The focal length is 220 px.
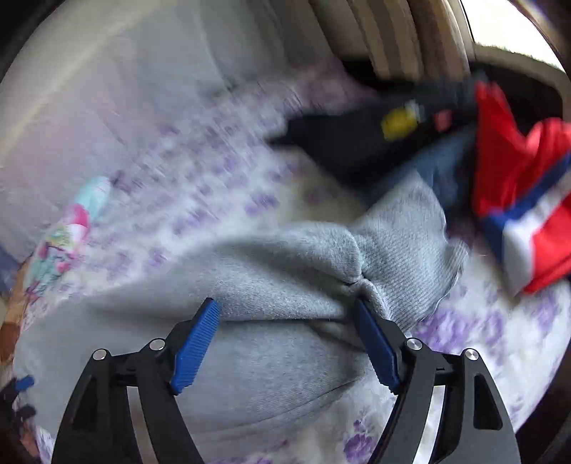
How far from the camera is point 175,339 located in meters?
0.074

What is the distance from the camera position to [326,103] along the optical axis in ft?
1.732

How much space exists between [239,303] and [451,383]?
108 millimetres

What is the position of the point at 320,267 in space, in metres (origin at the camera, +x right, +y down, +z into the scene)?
(0.017, 0.012, 0.110)

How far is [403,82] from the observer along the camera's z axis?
15.09 inches

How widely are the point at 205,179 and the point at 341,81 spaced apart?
1.643 ft

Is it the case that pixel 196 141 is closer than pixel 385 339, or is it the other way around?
pixel 385 339

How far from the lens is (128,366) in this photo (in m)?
0.056

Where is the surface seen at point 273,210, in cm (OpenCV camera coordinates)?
(-1.5, -3.8, 24.7)

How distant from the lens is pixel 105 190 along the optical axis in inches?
25.22

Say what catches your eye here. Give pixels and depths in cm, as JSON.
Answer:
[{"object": "pants", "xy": [322, 271], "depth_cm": 11.1}]

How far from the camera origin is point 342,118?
8.86 inches

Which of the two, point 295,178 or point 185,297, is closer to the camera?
point 185,297

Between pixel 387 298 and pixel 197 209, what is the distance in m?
0.294

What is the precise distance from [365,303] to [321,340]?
3.4cm

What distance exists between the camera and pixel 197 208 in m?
0.318

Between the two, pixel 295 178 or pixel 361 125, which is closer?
pixel 361 125

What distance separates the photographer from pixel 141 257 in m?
0.273
